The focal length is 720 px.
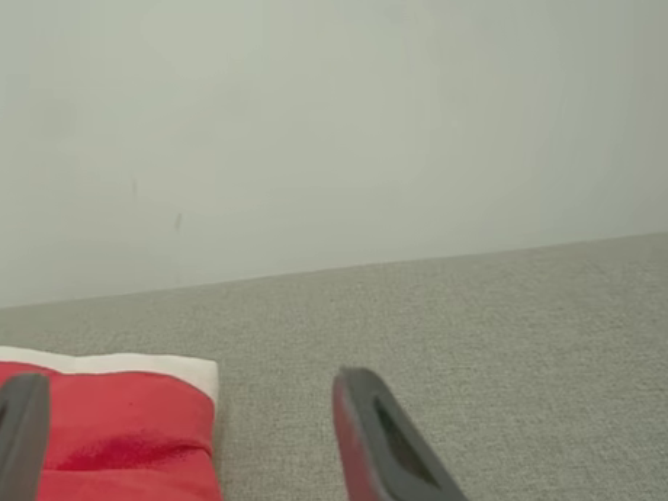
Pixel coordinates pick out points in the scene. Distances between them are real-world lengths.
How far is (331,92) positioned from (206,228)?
0.500ft

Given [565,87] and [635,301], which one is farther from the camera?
[565,87]

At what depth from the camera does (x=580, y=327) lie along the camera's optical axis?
1.211 feet

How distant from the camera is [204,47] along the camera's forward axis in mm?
582

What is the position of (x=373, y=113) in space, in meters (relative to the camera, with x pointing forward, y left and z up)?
(0.604, -0.028, 0.107)

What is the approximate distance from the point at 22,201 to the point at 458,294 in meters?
0.403

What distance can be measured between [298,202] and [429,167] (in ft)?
0.360

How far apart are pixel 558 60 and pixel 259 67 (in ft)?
0.743

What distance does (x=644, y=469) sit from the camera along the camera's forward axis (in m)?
0.269

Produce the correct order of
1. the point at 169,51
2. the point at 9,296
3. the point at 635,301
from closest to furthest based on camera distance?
the point at 635,301 < the point at 169,51 < the point at 9,296

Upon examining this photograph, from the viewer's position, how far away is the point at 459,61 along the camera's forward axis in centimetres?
59.5

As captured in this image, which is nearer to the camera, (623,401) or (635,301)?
(623,401)

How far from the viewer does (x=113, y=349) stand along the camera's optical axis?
0.386m

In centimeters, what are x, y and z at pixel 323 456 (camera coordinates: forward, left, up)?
(28.3, 0.4, -8.3)

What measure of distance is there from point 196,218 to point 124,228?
0.219 feet

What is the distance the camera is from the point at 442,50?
591 mm

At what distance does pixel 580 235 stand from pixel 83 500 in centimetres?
52.5

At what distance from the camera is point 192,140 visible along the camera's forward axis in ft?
1.982

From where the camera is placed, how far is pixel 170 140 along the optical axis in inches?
23.75

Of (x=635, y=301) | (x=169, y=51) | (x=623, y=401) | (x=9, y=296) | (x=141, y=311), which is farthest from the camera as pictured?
(x=9, y=296)

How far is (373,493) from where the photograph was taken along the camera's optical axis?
0.286 feet

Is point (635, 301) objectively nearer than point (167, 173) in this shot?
Yes

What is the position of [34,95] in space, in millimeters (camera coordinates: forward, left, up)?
(586, 250, 131)
